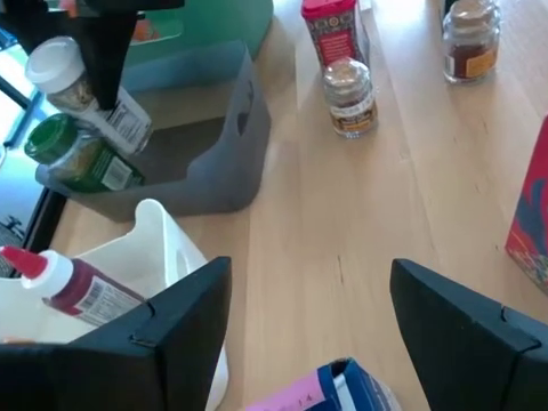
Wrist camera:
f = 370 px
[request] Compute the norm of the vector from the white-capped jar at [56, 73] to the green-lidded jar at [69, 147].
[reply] ~6.1 centimetres.
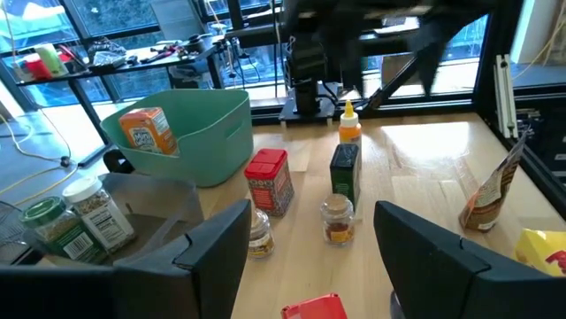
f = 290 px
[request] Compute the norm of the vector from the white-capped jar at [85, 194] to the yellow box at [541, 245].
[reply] ~46.7 centimetres.
